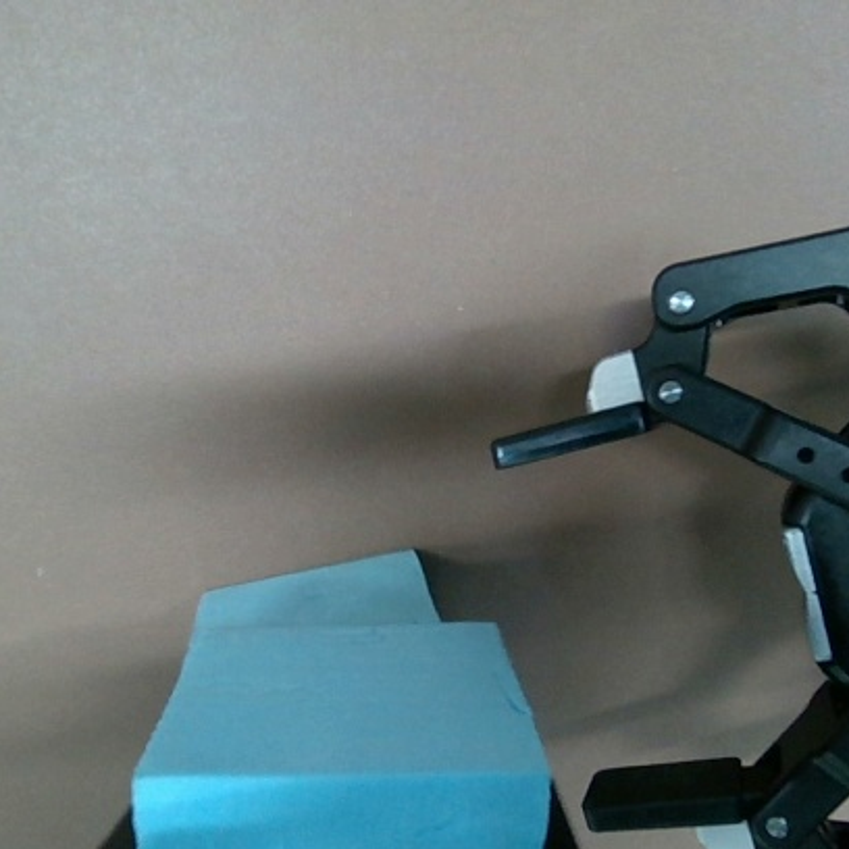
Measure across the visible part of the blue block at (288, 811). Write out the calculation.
True size: about 5.9 cm
Edges: (136, 811), (546, 811)
Size in pixels = 546 - 136 = 410 px
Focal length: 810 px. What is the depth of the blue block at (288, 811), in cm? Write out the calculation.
Distance = focal length * true size / size in pixels = 810 * 5.9 / 410 = 11.7 cm
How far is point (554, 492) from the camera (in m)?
0.239
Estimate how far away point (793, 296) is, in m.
0.158
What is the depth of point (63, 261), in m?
0.203
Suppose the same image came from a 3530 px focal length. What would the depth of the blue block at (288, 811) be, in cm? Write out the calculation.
Distance = focal length * true size / size in pixels = 3530 * 5.9 / 410 = 50.8 cm
